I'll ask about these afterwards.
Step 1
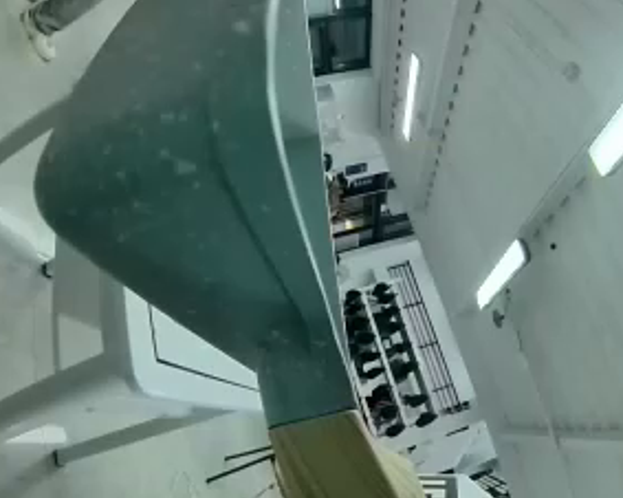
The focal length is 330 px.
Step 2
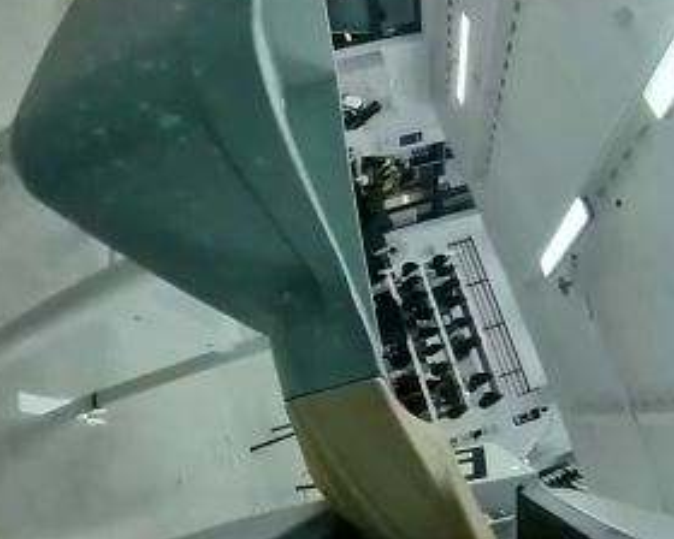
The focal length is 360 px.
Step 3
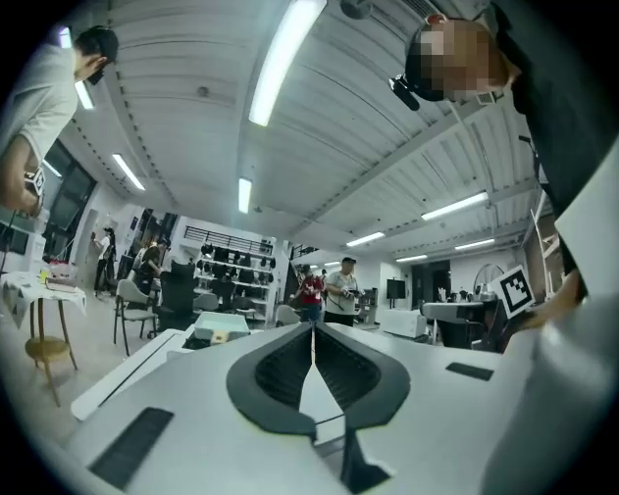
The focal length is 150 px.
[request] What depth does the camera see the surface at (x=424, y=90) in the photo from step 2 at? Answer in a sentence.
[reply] The camera is 5.17 m from the surface at (x=424, y=90) in the photo from step 2.
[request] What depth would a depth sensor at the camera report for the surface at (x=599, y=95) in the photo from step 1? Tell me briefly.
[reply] 1.66 m, roughly.
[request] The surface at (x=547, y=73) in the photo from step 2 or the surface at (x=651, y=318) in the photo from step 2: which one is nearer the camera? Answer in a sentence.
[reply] That's the surface at (x=651, y=318) in the photo from step 2.
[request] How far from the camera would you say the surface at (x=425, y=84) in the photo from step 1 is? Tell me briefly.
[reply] 4.03 m.
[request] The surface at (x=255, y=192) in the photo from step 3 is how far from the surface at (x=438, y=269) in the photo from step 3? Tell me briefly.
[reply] Approximately 5.50 m.
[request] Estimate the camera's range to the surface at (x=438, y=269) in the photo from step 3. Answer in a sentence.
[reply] I'd estimate 3.69 m.
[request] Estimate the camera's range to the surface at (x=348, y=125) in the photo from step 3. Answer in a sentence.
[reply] I'd say 1.44 m.
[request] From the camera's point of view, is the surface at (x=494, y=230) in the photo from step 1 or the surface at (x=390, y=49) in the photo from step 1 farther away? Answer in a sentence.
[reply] It would be the surface at (x=390, y=49) in the photo from step 1.
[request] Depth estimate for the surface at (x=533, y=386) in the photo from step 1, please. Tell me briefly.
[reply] 2.85 m, roughly.
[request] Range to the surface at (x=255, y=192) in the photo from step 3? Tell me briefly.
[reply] Somewhere near 2.94 m.
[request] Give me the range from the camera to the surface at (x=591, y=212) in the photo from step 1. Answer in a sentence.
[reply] The depth is 1.91 m.
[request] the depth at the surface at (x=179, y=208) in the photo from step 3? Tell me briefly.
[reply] 3.72 m from the camera.
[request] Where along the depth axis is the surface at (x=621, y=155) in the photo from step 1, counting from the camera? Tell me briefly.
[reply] Looks like 1.22 m.
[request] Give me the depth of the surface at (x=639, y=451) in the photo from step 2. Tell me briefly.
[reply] Depth: 2.51 m.
